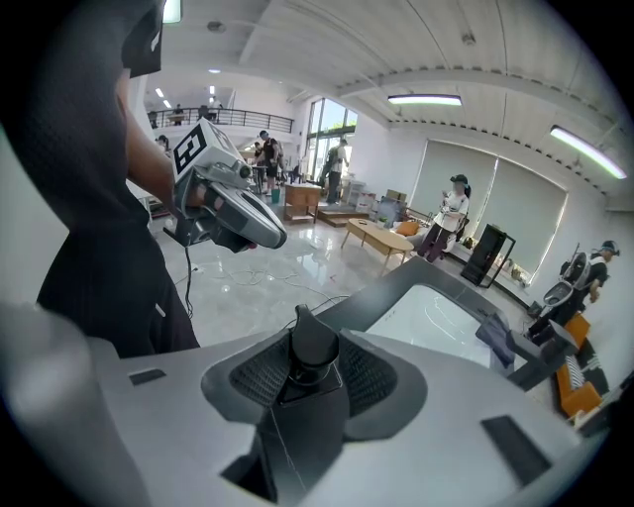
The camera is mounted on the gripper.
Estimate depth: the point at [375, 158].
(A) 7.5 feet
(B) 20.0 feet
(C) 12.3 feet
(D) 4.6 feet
C
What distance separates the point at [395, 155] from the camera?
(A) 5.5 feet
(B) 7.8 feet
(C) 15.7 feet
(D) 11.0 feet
D
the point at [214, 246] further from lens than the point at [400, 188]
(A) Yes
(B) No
B
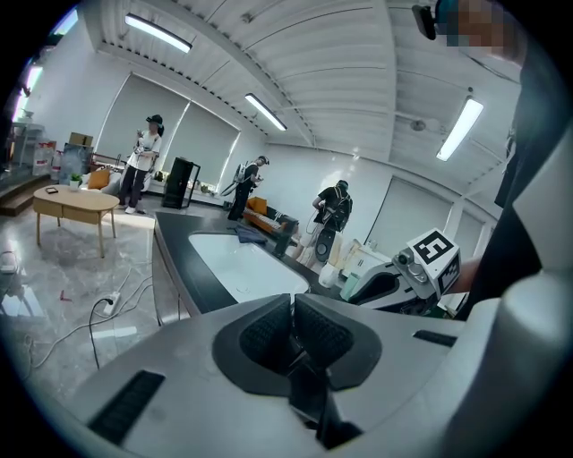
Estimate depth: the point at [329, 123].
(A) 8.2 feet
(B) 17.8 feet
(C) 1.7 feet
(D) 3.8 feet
A
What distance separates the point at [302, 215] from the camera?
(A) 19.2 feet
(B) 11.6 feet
B
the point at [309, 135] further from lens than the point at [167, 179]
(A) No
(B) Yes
B
